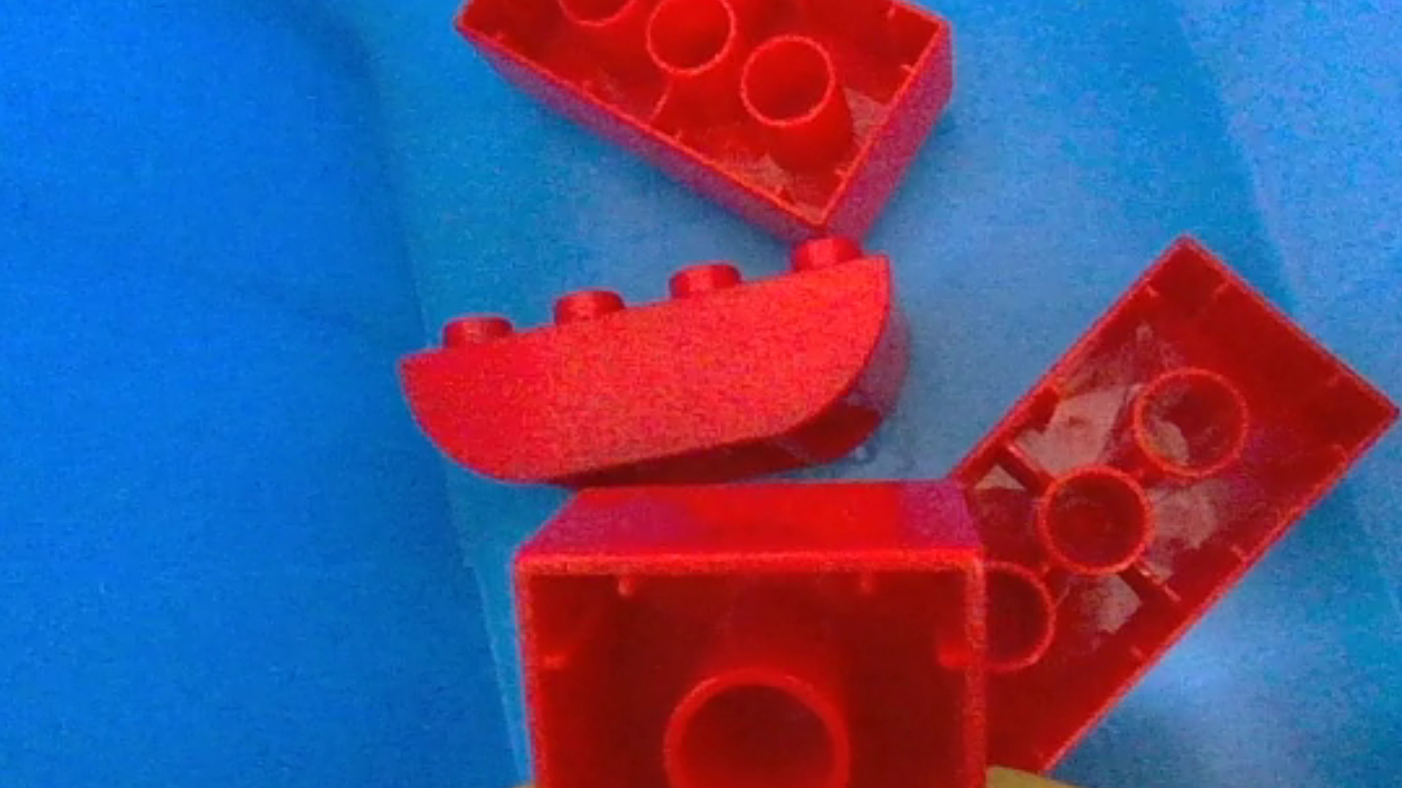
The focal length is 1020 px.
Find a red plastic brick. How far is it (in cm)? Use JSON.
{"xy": [755, 71], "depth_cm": 13.6}
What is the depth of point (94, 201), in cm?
10.6
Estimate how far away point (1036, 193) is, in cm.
14.7
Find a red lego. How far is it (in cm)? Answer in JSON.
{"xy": [755, 656], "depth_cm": 7.0}
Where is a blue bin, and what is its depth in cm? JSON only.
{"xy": [1294, 40], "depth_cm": 11.5}
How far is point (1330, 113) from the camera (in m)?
0.112
